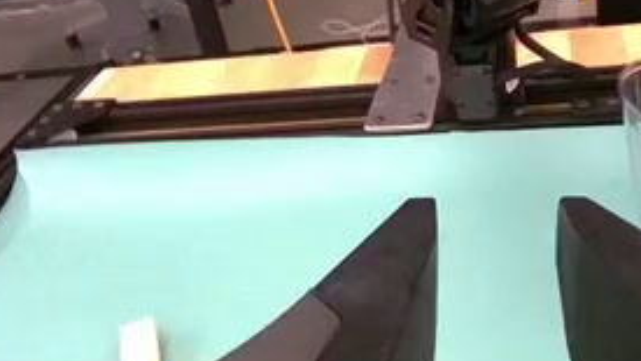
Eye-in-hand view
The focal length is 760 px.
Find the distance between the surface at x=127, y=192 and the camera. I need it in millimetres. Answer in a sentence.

The surface at x=127, y=192 appears at a camera distance of 583 millimetres.

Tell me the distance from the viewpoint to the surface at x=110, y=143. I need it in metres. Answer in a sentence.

The z-distance from the camera to the surface at x=110, y=143 is 0.63 metres.

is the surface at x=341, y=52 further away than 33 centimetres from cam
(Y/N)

Y

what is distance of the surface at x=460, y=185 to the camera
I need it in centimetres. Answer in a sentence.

Along the camera's viewing axis, the surface at x=460, y=185 is 49 centimetres out.

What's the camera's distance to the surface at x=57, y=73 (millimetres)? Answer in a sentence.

Looking through the camera, the surface at x=57, y=73 is about 3018 millimetres away.

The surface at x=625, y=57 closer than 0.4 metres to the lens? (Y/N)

N

